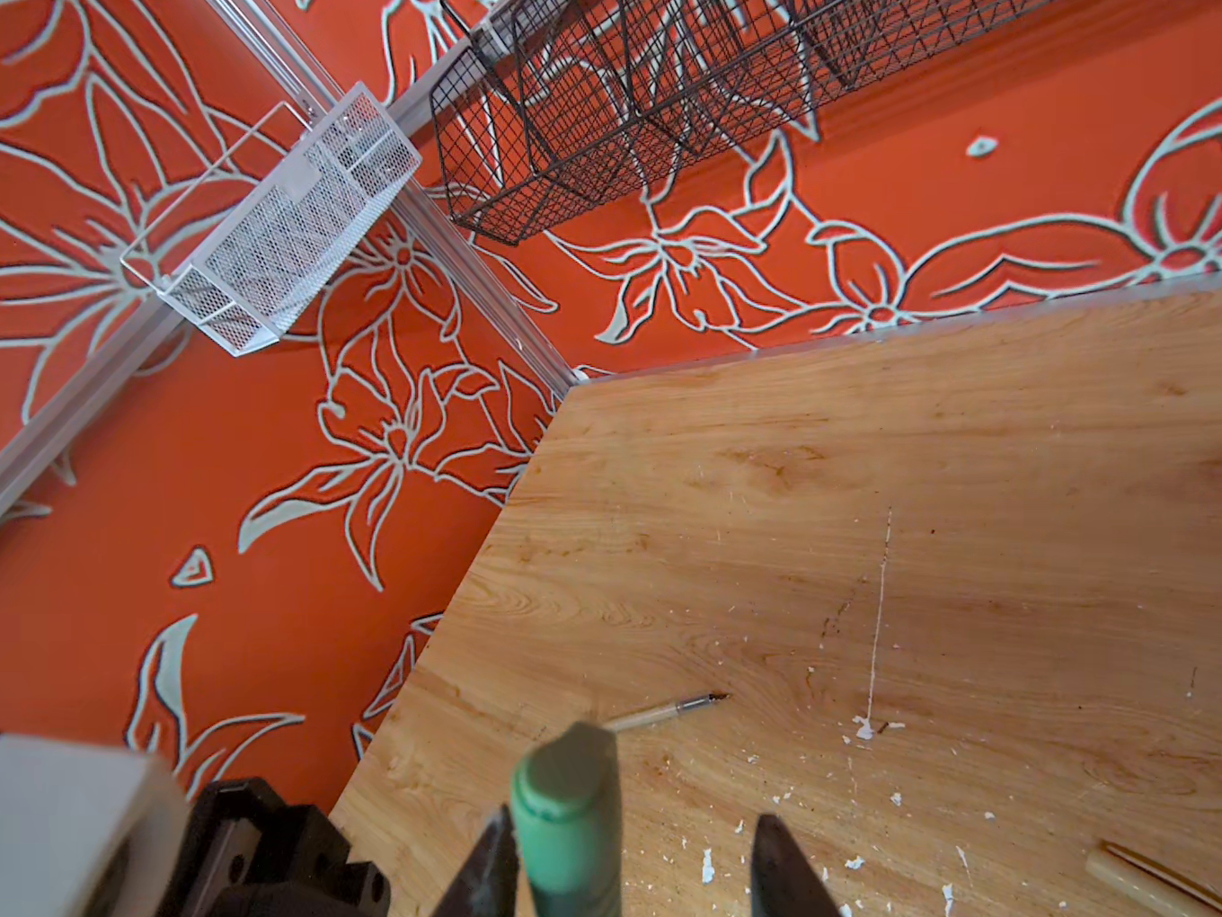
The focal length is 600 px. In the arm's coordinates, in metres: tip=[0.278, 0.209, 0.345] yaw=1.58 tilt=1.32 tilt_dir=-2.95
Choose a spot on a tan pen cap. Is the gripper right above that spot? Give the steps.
Tan pen cap: at (1167, 899)
Spot straight below the gripper: below the image
Gap right in the image ≈ 0.078 m
Gap up in the image ≈ 0.053 m
Image right, in the arm's axes = (cos(yaw), sin(yaw)) = (cos(1.58), sin(1.58)) = (-0.009, 1.000)
Image up, in the arm's axes = (-sin(yaw), cos(yaw)) = (-1.000, -0.009)
Move = gap right * image right + gap up * image up = 0.078 * (-0.009, 1.000) + 0.053 * (-1.000, -0.009) = (-0.054, 0.078) m
Goal = tip + move = (0.278, 0.209) + (-0.054, 0.078) = (0.224, 0.287) m
Distance to move = sqrt((-0.054)^2 + 0.078^2) = 0.095 m
Lined up (within 0.02 m)? 0.095 >= 0.02, so no
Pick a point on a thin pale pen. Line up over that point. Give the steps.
Thin pale pen: at (668, 710)
Spot straight below the gripper: below the image
Gap right in the image ≈ -0.189 m
Gap up in the image ≈ 0.218 m
Image right, in the arm's axes = (cos(yaw), sin(yaw)) = (cos(1.58), sin(1.58)) = (-0.009, 1.000)
Image up, in the arm's axes = (-sin(yaw), cos(yaw)) = (-1.000, -0.009)
Move = gap right * image right + gap up * image up = -0.189 * (-0.009, 1.000) + 0.218 * (-1.000, -0.009) = (-0.216, -0.191) m
Goal = tip + move = (0.278, 0.209) + (-0.216, -0.191) = (0.062, 0.018) m
Distance to move = sqrt((-0.216)^2 + (-0.191)^2) = 0.288 m
Lined up to begin with (within 0.02 m)? 0.288 >= 0.02, so no
